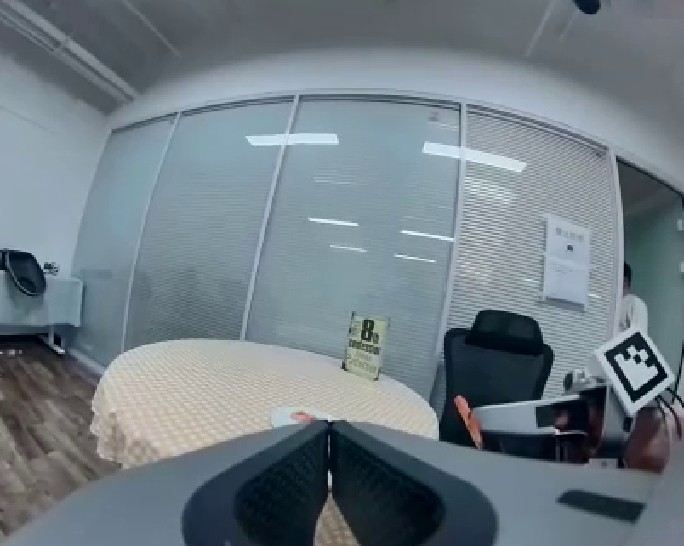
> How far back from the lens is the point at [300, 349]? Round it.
Approximately 1.4 m
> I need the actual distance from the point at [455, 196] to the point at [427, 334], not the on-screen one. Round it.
Approximately 0.8 m
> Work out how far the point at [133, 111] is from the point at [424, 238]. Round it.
Approximately 2.9 m
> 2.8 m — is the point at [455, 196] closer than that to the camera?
Yes
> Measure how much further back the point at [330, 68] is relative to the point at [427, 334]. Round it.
Approximately 0.4 m
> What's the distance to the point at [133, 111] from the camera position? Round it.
Approximately 1.9 m
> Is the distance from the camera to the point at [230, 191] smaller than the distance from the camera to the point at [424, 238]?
No
